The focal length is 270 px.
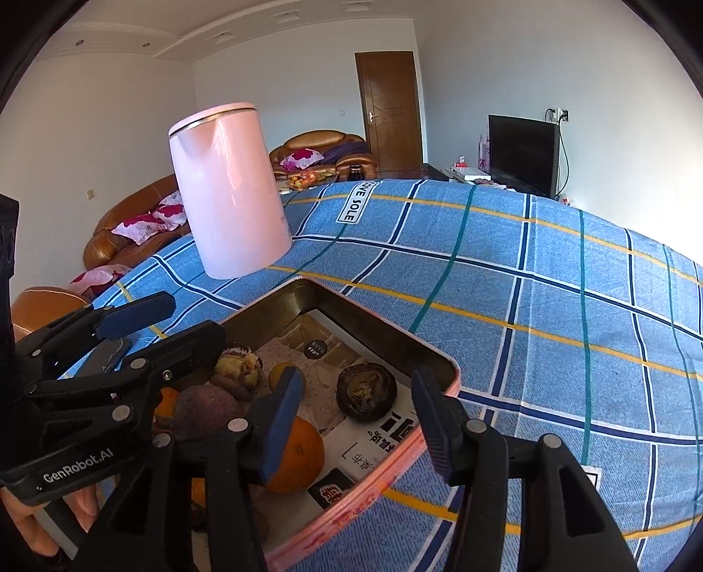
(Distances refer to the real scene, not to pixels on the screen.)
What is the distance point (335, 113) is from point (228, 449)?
432.3 cm

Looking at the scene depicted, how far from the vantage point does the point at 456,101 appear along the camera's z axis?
7.340 ft

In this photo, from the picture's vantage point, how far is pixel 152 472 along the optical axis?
0.047 m

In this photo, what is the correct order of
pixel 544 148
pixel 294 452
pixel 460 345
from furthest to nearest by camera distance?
pixel 544 148
pixel 460 345
pixel 294 452

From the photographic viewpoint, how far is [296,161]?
301.2 centimetres

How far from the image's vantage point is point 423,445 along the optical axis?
0.126 m

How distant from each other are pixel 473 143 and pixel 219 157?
2.775 meters

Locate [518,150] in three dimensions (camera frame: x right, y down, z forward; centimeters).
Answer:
(103.7, -96.8, 127.8)

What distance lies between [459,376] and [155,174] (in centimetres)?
388.8

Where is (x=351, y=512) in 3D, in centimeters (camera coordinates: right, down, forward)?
(-0.2, 9.6, 9.7)

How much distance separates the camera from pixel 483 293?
0.786 ft

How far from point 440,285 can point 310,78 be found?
14.037 ft

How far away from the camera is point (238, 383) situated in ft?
0.511

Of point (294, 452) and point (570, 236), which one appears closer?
point (294, 452)

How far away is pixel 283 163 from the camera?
3.089m

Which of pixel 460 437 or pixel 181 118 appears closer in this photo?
pixel 460 437

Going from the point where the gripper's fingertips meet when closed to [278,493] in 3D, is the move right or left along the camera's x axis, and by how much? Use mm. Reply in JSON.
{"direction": "left", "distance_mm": 45}

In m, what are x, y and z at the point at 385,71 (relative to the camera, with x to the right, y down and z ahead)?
(0.464, -3.490, 2.938)

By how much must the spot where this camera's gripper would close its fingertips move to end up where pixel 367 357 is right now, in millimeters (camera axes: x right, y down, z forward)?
(9, 4, 68)

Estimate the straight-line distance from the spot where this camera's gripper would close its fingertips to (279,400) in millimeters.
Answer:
48

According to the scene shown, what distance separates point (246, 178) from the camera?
0.903 feet

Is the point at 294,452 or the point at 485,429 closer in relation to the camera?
the point at 485,429

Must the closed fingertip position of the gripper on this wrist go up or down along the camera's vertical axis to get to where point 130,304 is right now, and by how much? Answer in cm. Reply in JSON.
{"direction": "up", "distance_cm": 3.6}

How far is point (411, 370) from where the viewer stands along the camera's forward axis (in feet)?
0.562

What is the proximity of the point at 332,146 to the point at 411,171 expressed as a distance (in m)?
1.394

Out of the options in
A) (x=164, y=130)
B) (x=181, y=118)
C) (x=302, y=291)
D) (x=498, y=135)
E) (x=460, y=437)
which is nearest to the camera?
(x=460, y=437)

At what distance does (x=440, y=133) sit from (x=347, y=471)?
3.865 meters
